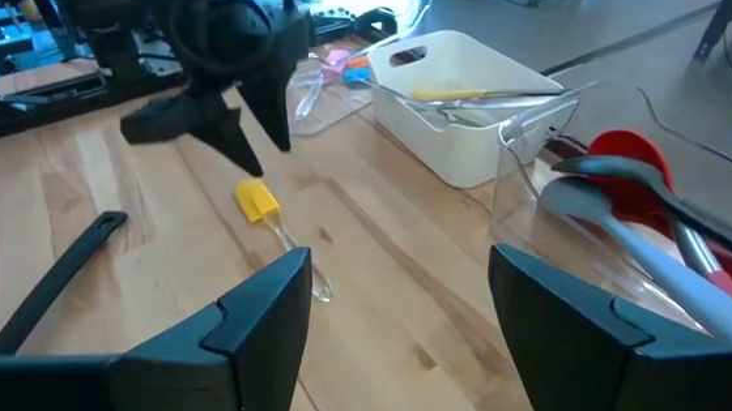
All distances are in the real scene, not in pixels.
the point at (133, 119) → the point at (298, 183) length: 19.1 cm
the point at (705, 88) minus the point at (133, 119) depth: 198.9 cm
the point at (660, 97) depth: 221.5 cm
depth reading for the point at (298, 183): 45.1 cm
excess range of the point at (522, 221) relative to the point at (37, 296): 8.0 cm
